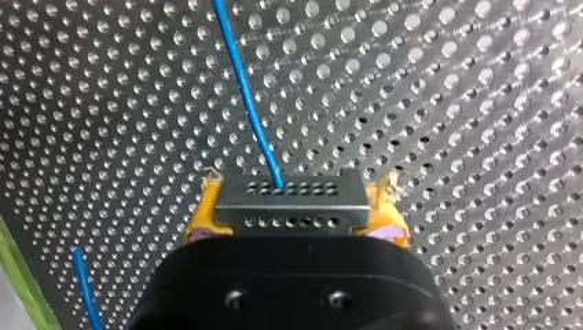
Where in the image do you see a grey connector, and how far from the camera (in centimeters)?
(289, 200), 11.6 centimeters

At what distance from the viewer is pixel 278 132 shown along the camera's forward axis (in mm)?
313

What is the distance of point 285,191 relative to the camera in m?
0.120

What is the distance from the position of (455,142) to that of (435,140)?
13 mm

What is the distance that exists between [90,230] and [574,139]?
420 mm

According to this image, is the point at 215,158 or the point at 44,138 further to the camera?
the point at 44,138

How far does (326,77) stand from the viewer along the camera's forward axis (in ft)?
0.930

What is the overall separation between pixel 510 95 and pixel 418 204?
0.098m

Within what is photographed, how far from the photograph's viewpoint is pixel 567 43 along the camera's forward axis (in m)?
0.237

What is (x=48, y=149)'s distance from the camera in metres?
0.387

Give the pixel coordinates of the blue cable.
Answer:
[245, 88]

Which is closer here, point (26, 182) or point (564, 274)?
point (564, 274)

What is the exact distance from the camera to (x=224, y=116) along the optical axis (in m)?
0.319

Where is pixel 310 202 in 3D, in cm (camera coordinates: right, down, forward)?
(0.6, 0.9, 11.4)

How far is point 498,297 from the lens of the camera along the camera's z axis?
327mm

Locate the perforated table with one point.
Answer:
(446, 103)

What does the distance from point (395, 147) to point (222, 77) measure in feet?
0.448

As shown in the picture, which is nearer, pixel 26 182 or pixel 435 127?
pixel 435 127

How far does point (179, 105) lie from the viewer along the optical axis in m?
0.325

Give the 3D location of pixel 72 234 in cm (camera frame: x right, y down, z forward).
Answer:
(-22.5, 6.6, 42.8)
